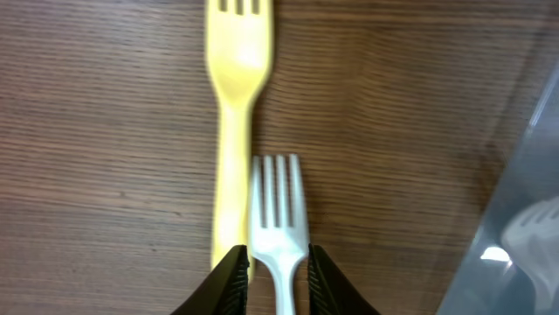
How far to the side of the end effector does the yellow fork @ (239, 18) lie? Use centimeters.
Left 1.4 cm.
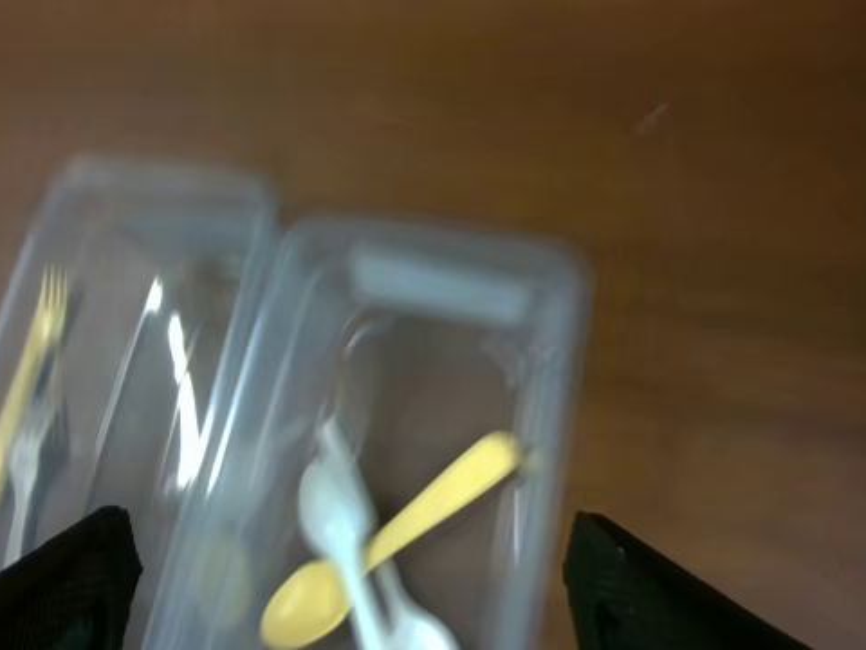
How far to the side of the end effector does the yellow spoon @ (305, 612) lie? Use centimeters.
Left 2.4 cm.
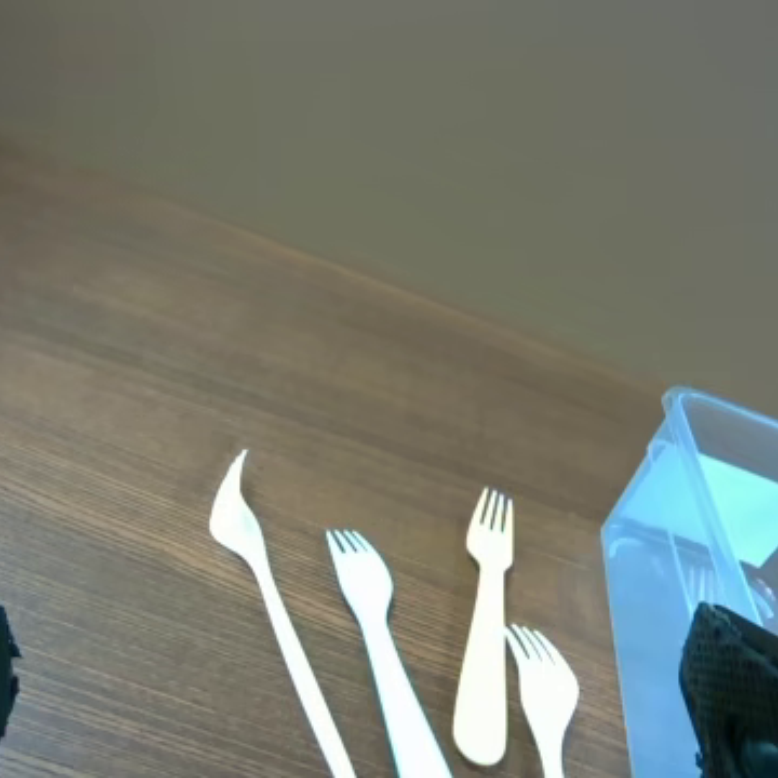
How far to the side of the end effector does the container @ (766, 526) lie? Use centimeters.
Right 24.0 cm.
